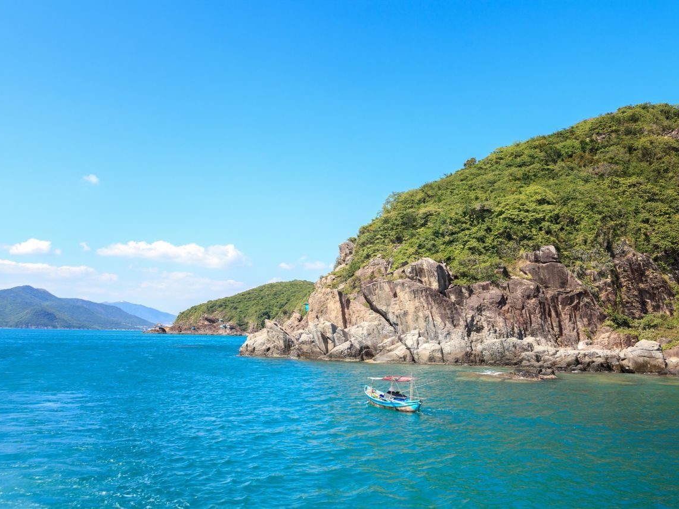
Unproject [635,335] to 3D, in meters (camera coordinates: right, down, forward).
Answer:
(37.68, 10.31, 54.69)

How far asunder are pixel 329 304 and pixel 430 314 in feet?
55.3

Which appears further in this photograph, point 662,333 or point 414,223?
point 414,223

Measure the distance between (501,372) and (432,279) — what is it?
1632 centimetres

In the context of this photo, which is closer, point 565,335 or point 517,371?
point 517,371

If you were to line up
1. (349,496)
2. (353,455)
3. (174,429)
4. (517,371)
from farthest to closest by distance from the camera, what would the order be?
1. (517,371)
2. (174,429)
3. (353,455)
4. (349,496)

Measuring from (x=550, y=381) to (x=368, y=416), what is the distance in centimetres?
2297

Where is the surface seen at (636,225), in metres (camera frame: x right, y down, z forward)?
(45.02, -4.35, 64.97)

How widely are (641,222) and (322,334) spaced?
5157 centimetres

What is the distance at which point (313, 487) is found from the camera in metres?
18.4

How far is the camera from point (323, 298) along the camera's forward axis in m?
72.6

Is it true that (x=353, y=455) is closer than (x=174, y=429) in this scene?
Yes

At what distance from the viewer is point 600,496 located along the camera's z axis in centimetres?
1733

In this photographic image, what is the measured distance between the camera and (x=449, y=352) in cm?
5707

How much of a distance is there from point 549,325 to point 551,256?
10444 mm

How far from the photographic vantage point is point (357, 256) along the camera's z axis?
78.9 meters

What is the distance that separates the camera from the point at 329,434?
26.1 metres

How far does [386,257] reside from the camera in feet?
238

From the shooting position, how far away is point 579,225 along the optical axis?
66432 millimetres

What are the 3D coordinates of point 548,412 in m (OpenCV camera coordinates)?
(14.90, 11.26, 30.75)

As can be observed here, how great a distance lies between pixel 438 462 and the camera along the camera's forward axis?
21157 millimetres

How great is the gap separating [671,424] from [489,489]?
58.6 ft

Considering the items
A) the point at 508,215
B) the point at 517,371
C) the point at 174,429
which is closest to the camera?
the point at 174,429
